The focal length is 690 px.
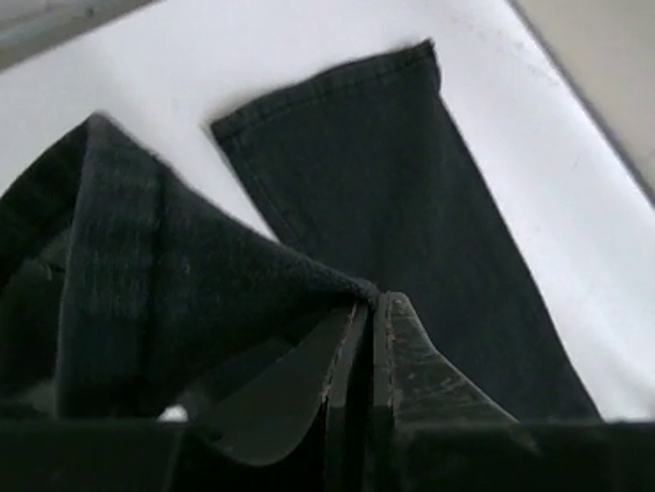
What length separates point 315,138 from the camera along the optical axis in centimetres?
47.6

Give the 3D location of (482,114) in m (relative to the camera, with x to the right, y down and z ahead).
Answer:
(0.131, -0.112, 0.574)

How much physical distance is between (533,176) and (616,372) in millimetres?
182

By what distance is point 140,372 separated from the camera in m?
0.167

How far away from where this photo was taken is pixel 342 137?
488 mm

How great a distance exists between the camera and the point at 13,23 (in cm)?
41.0

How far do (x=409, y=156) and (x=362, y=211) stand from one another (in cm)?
6.7

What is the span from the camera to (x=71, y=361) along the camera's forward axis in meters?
0.163

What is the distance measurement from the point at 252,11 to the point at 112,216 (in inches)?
14.11

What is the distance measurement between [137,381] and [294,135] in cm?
32.0

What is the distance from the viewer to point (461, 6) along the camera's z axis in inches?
23.64

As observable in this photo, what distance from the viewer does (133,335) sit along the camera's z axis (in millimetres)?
166

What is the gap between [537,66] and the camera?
0.633 meters

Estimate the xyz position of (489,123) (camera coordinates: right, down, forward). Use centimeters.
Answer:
(13.8, -10.4, 57.6)

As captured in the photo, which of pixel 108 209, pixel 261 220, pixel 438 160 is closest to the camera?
pixel 108 209

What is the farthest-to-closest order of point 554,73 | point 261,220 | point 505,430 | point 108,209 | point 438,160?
point 554,73 → point 438,160 → point 261,220 → point 108,209 → point 505,430

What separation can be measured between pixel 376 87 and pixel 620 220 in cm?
28.3

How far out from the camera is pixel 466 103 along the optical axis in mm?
569

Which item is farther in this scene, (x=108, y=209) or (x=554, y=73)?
(x=554, y=73)

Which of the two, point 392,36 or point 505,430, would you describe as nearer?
point 505,430

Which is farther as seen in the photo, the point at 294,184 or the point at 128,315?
the point at 294,184

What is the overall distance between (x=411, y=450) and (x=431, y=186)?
0.490m

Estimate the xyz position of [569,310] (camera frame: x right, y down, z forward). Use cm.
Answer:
(20.1, 5.4, 56.0)
